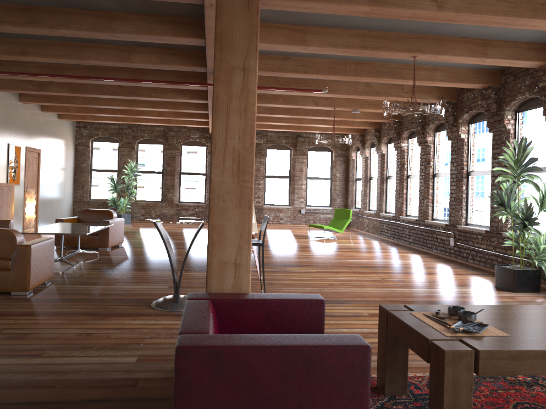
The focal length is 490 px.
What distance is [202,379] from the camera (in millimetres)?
2099

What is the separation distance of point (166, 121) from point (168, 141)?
185 cm

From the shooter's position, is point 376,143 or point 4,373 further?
point 376,143

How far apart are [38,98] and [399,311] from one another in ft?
35.7

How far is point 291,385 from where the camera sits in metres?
2.15

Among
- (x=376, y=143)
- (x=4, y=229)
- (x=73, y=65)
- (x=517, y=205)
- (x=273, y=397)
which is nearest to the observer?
(x=273, y=397)

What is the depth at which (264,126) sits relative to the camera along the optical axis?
49.1 ft

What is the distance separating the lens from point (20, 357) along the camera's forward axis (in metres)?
3.54

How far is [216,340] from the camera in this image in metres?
2.18

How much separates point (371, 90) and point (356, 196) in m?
7.76

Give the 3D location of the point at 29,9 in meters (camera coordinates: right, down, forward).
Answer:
(-2.92, -2.34, 5.74)

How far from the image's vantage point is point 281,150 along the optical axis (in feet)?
56.2

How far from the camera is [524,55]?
258 inches

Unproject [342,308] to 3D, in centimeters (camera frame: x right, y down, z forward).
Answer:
(76, 113, 537)

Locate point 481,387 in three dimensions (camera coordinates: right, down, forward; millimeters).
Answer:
(1365, 1201, 3251)

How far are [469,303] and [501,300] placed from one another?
1.82 ft

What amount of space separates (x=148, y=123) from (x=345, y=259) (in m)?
8.28

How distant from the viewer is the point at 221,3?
3146 mm

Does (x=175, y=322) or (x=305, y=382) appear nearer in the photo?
(x=305, y=382)

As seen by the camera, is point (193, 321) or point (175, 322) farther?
point (175, 322)

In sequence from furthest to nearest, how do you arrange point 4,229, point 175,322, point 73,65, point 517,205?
1. point 73,65
2. point 517,205
3. point 4,229
4. point 175,322

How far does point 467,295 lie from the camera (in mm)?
6272

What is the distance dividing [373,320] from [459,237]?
17.2ft
